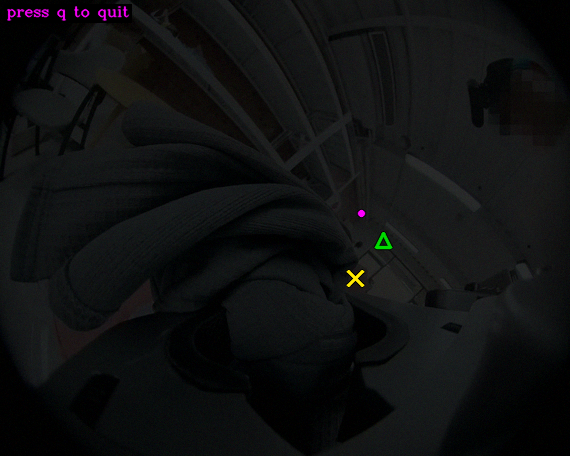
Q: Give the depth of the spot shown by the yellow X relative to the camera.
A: It's 0.48 m away.
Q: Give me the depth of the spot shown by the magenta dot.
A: Roughly 4.71 m from the viewpoint.
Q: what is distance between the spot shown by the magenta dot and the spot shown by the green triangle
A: They're about 1.44 m apart.
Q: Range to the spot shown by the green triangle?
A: That's 4.64 m.
